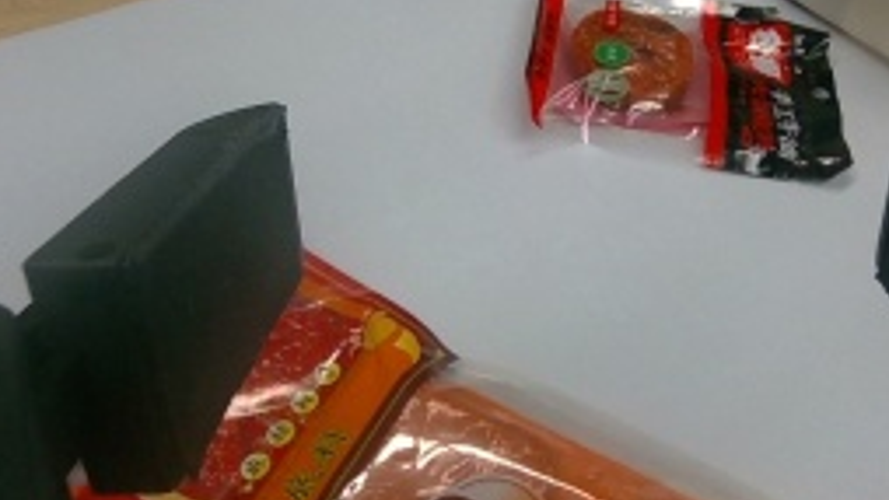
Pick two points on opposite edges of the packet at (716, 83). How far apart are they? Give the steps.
True size ≈ 15.3 cm
Edge pixels: (529, 51), (839, 105)
Apparent size = √((839 − 529)² + (105 − 51)²) = 315 px
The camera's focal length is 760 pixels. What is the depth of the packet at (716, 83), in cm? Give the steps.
Depth = focal length × true size ÷ apparent size = 760 × 15.3 ÷ 315 = 36.9 cm
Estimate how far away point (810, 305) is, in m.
0.293
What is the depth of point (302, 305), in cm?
26.2
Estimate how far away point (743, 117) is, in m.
0.353
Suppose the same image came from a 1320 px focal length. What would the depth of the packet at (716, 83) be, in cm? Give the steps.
Depth = focal length × true size ÷ apparent size = 1320 × 15.3 ÷ 315 = 64.1 cm
